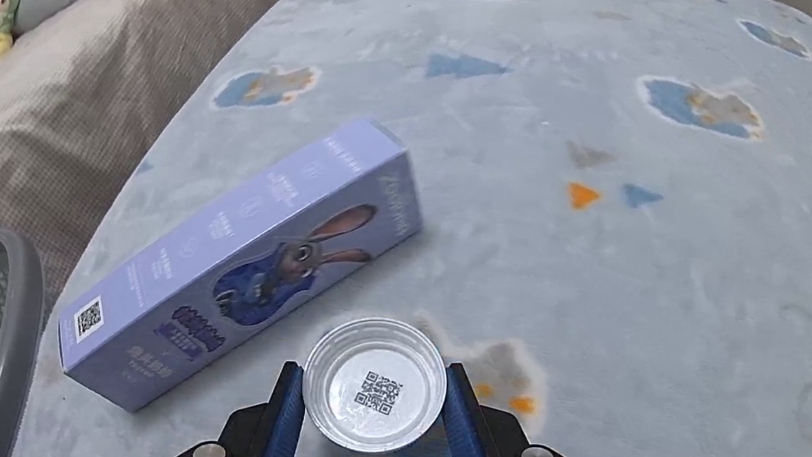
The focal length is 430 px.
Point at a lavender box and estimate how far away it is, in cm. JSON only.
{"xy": [261, 250], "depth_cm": 14.2}
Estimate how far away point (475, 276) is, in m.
0.163
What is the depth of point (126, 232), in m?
0.228
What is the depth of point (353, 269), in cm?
17.4
